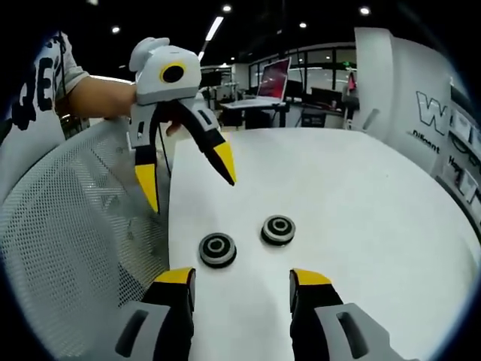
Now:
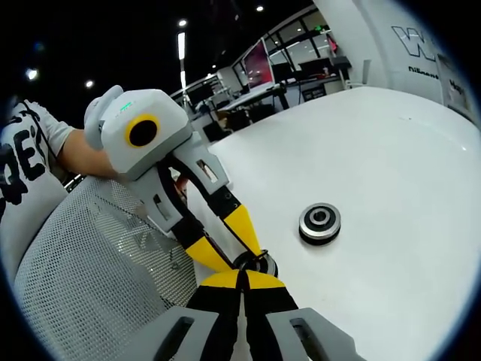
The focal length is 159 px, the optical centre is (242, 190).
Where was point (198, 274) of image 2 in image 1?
[169, 242]
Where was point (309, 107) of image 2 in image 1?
[304, 132]
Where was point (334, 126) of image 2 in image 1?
[316, 159]
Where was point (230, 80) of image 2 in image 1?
[241, 76]
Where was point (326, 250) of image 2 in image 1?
[277, 251]
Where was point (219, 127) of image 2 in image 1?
hidden
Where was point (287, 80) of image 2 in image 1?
[294, 98]
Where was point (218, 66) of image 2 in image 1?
[236, 60]
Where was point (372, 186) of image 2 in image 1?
[328, 216]
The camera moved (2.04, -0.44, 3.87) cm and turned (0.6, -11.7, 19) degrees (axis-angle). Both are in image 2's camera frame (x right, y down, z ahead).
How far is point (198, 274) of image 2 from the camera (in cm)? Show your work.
In image 1: (169, 242)
Lens distortion: too large to triangulate
Estimated depth ≈ 15.9 cm
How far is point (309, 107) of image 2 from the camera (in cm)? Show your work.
In image 1: (304, 132)
Lens distortion: too large to triangulate
Estimated depth ≈ 49.8 cm
